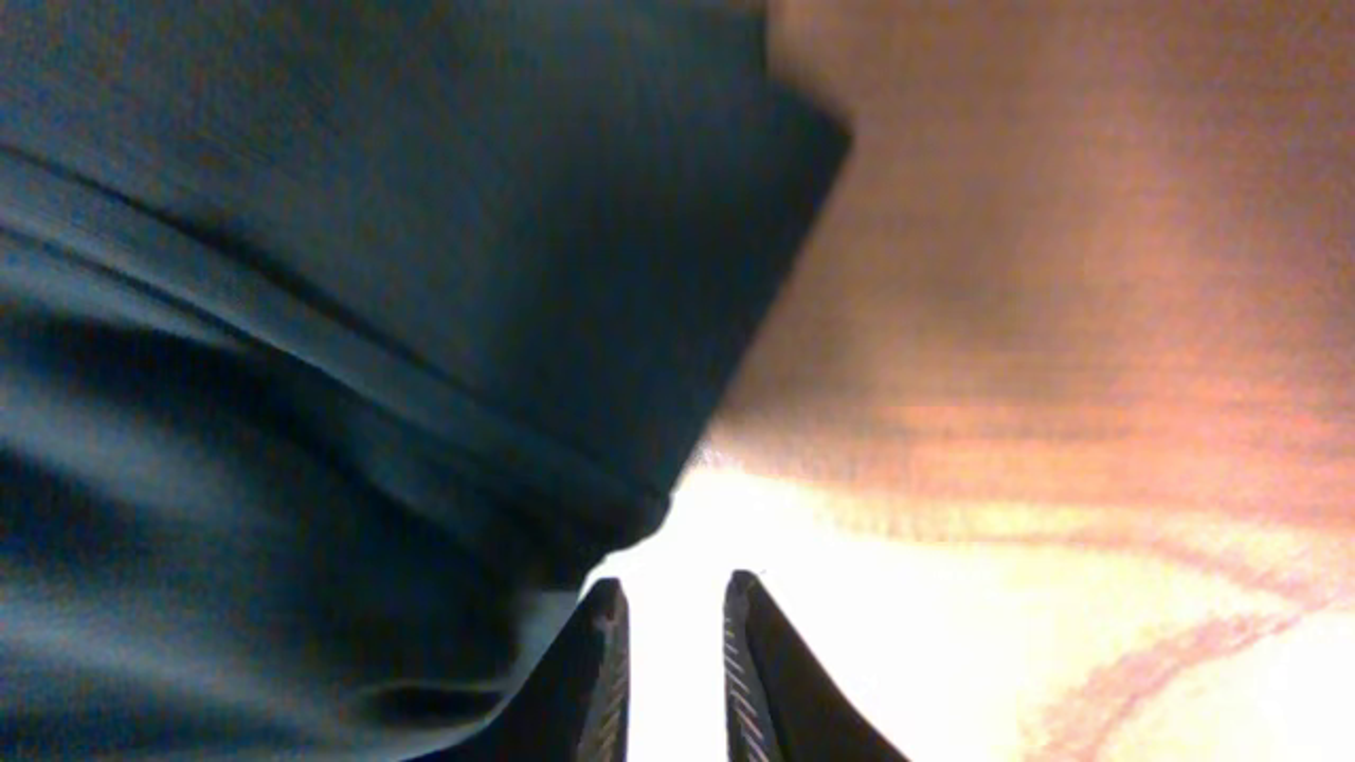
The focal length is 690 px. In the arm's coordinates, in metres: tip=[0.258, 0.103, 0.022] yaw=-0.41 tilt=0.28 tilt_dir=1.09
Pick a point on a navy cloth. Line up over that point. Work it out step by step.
Navy cloth: pixel (403, 229)
Spot straight below the gripper: (667, 535)
Offset right in the picture ≈ -0.045 m
Offset up in the picture ≈ 0.057 m
Picture right, in the arm's axes = (cos(yaw), sin(yaw)) = (cos(-0.41), sin(-0.41)) = (0.917, -0.399)
Picture up, in the arm's axes = (-sin(yaw), cos(yaw)) = (0.399, 0.917)
Move = offset right × picture right + offset up × picture up = -0.045 × (0.917, -0.399) + 0.057 × (0.399, 0.917) = (-0.019, 0.070) m
New position = tip + move = (0.258, 0.103) + (-0.019, 0.070) = (0.239, 0.173) m
Length of the move = √((-0.019)² + 0.070²) = 0.073 m
Lined up already (within 0.02 m)? 0.073 ≥ 0.02, so no
